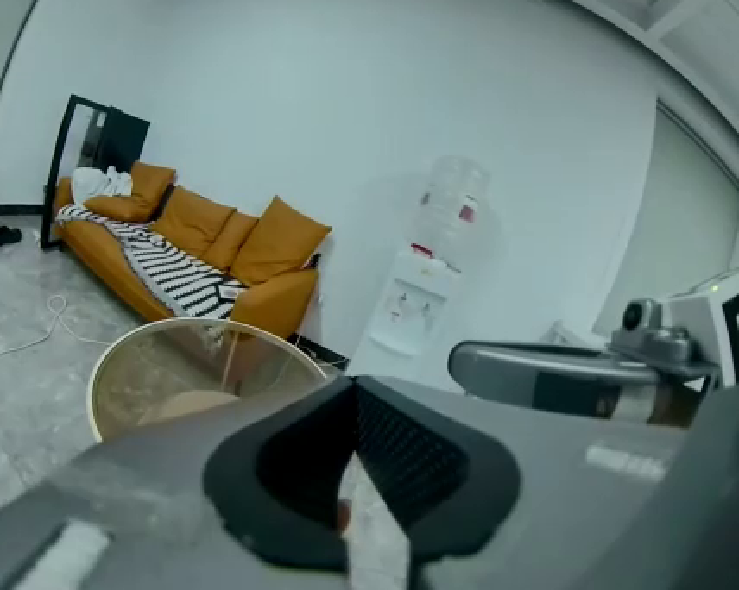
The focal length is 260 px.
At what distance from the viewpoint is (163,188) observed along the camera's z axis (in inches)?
50.55

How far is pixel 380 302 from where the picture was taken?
3.587 feet

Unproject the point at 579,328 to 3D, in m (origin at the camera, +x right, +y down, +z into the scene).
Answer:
(1.164, 0.231, 1.287)

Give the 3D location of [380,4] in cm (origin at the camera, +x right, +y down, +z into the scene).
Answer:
(11.5, -162.9, 92.2)

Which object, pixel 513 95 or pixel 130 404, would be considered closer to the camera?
pixel 130 404

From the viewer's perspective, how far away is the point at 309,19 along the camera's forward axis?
98.5 cm

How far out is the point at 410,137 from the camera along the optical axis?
1140 mm

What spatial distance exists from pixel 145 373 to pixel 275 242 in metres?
0.822

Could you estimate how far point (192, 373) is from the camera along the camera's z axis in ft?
2.499

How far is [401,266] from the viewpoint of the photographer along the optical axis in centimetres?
103.6

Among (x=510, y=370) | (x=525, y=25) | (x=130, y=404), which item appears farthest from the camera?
(x=525, y=25)

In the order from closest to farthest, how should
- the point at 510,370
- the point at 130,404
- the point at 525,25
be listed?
the point at 510,370 → the point at 130,404 → the point at 525,25

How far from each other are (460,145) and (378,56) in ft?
2.194

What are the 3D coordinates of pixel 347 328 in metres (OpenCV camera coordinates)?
(-0.117, 0.188, 1.454)

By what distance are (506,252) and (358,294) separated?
0.792 m

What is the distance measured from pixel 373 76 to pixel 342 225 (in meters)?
0.828

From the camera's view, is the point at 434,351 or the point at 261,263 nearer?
the point at 261,263

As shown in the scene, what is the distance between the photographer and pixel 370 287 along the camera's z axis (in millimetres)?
1374

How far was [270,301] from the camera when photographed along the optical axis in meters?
0.911

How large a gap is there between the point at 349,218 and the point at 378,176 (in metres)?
0.261

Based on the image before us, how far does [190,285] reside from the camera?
3.132ft

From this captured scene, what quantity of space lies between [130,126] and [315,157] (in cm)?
147.7

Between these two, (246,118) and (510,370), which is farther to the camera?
(246,118)
